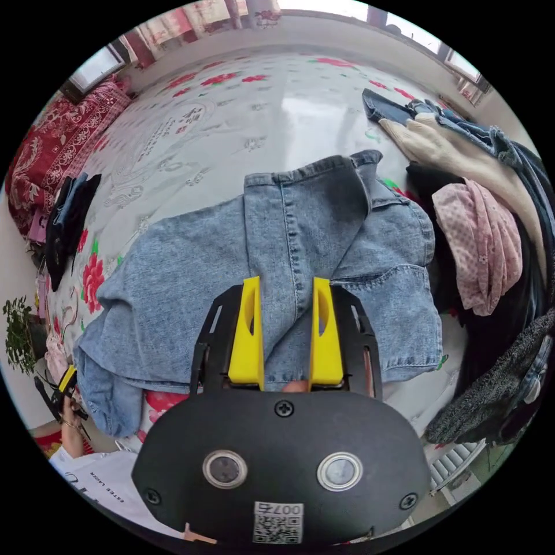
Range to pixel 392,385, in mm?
About 182 mm from the camera.
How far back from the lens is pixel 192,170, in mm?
228 mm.
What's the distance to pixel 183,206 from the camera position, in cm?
The depth is 22.2 cm.
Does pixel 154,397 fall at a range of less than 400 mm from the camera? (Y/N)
Y
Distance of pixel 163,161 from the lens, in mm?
Its depth is about 237 mm.
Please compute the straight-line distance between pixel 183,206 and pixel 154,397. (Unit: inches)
It comes to 13.2 in.
